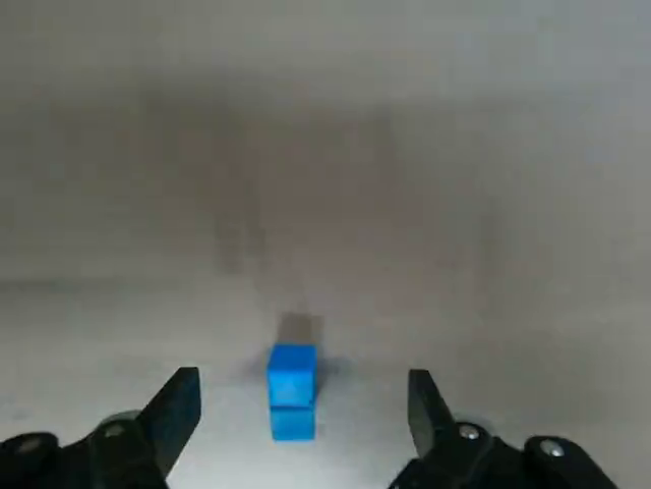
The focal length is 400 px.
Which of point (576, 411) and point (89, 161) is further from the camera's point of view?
point (576, 411)

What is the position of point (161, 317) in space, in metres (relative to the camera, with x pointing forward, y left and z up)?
(0.185, 0.078, -0.032)

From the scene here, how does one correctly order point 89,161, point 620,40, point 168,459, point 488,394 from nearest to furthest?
1. point 168,459
2. point 620,40
3. point 89,161
4. point 488,394

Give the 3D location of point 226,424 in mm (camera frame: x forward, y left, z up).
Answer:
(207, 53, -92)

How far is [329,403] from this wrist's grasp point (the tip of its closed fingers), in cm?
5.2

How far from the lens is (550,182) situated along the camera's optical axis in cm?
15.6

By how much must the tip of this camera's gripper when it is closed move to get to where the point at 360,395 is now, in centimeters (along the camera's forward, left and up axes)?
(4.1, -2.5, -2.2)

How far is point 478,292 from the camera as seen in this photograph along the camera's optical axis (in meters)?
0.175

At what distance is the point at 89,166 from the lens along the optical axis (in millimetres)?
161

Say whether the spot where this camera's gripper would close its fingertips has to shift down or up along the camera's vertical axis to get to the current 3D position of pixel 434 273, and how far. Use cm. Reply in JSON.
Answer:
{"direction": "up", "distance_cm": 4.0}

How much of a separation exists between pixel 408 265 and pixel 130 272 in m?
0.124

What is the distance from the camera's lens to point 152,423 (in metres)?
0.108

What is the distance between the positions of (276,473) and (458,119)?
20.2cm

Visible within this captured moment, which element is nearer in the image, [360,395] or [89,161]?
[89,161]

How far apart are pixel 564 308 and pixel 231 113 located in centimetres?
16.5

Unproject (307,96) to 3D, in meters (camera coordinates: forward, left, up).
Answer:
(0.149, 0.007, 0.058)

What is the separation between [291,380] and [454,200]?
102 mm

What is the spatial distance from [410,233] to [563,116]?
0.236 ft

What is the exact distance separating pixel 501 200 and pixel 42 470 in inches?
6.67

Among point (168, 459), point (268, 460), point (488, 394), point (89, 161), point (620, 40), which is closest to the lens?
point (168, 459)

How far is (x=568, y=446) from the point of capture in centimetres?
9.0

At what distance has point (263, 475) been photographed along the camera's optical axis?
21.8 cm

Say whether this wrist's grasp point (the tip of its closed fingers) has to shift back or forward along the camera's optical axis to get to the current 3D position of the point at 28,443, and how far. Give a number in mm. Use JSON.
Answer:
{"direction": "back", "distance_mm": 63}

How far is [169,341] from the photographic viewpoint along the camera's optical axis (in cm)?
19.0

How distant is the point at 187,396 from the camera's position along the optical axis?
13.0 centimetres

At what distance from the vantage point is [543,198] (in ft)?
0.521

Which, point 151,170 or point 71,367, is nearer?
point 151,170
